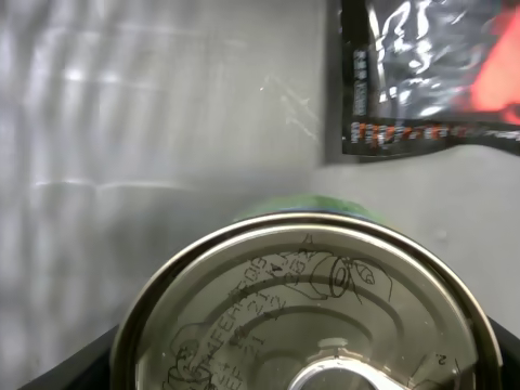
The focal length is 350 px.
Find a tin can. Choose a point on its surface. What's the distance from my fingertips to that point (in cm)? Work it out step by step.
Where the fingertips would meet: at (304, 320), depth ~ 9.5 cm
Tin can: at (308, 309), depth ~ 6.7 cm
Forward = object depth - fingertip depth = 6.7 - 9.5 = -2.8 cm
Right of the fingertips ~ 0.1 cm
Down from the fingertips ~ -1.2 cm
Distance = sqrt(forward**2 + right**2 + down**2) = sqrt((-2.8)**2 + 0.1**2 + (-1.2)**2) = 3.0 cm
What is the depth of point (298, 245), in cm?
6.6
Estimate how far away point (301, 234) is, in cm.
6.5
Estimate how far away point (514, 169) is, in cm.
15.2
